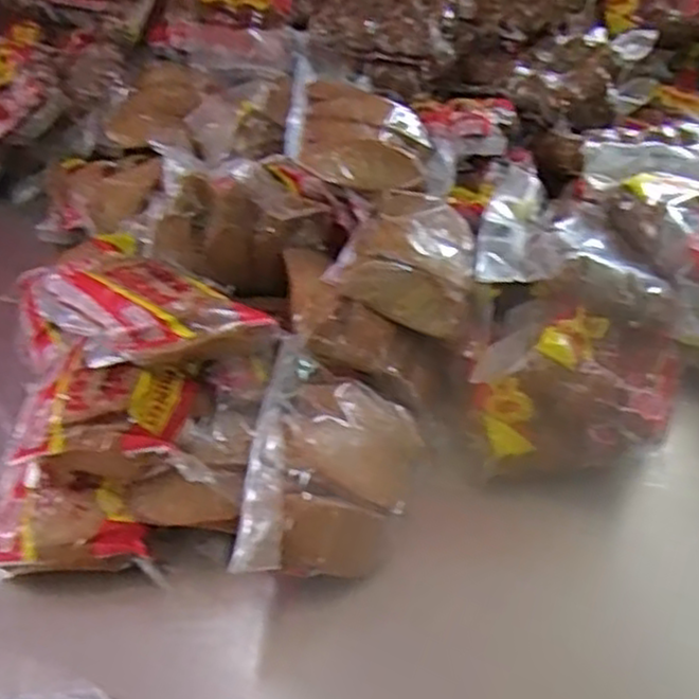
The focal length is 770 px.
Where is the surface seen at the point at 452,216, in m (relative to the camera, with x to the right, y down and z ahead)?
(0.074, -0.096, 0.558)

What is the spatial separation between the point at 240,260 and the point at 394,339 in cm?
12.7

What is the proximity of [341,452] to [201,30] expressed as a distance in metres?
0.453

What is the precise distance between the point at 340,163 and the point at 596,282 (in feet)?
0.613

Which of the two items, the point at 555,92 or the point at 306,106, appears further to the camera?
the point at 555,92

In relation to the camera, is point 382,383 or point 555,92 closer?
point 382,383

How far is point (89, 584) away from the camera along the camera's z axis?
1.511 feet

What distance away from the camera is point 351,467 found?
0.447 meters

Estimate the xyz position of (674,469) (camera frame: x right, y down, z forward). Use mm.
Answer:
(341, 126, 808)

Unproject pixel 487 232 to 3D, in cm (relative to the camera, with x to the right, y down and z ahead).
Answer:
(10.1, -8.5, 56.4)

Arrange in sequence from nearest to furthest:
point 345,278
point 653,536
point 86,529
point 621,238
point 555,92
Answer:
point 86,529, point 345,278, point 621,238, point 555,92, point 653,536

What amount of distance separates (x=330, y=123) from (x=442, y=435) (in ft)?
0.785

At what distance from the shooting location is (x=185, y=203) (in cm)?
53.6

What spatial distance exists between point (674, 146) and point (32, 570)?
553 millimetres

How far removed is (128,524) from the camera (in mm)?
450

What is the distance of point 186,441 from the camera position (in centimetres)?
45.2

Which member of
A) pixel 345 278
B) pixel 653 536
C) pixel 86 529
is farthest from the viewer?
pixel 653 536

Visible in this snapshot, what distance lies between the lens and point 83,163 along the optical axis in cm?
67.2

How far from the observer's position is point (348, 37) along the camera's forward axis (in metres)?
0.676

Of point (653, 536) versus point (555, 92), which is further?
point (653, 536)

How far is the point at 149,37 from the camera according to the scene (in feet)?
2.472

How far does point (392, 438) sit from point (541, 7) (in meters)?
0.453

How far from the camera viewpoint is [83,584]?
46.1 centimetres
